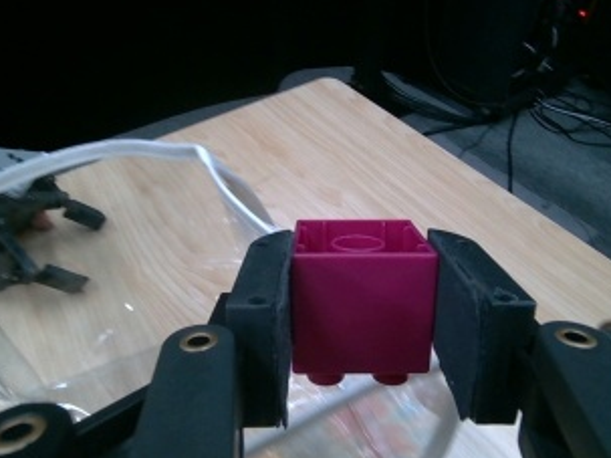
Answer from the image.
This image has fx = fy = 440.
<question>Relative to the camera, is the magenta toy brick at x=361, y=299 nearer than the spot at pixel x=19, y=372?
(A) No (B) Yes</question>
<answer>B</answer>
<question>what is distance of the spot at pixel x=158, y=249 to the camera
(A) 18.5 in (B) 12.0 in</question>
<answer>A</answer>
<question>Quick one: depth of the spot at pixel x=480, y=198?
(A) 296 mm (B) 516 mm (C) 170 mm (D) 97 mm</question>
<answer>B</answer>
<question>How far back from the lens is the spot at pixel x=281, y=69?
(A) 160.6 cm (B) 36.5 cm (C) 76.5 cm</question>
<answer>A</answer>
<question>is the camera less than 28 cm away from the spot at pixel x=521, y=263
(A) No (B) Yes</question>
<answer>A</answer>
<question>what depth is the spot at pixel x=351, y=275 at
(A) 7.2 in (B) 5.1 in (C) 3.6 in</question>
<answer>C</answer>
